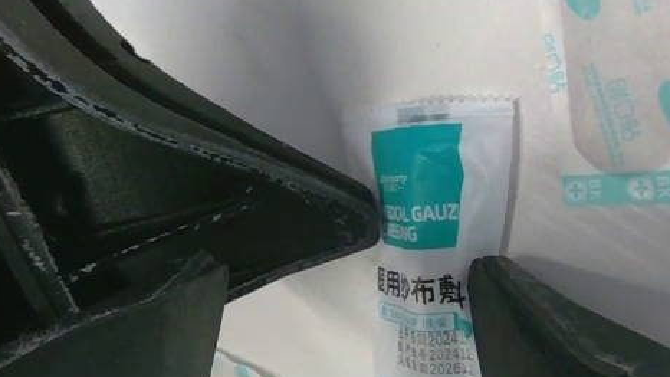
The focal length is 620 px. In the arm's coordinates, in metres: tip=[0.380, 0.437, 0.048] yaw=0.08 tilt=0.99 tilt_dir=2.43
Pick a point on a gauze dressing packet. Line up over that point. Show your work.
Gauze dressing packet: at (439, 154)
Going straight down, the gripper lands at: (411, 242)
Offset right in the picture ≈ 0.006 m
Offset up in the picture ≈ 0.025 m
Picture right, in the arm's axes = (cos(yaw), sin(yaw)) = (cos(0.08), sin(0.08)) = (0.997, 0.080)
Picture up, in the arm's axes = (-sin(yaw), cos(yaw)) = (-0.080, 0.997)
Move = offset right × picture right + offset up × picture up = 0.006 × (0.997, 0.080) + 0.025 × (-0.080, 0.997) = (0.004, 0.025) m
New position = tip + move = (0.380, 0.437) + (0.004, 0.025) = (0.384, 0.462) m
Length of the move = √(0.004² + 0.025²) = 0.025 m
Already lined up (within 0.02 m)? 0.025 ≥ 0.02, so no
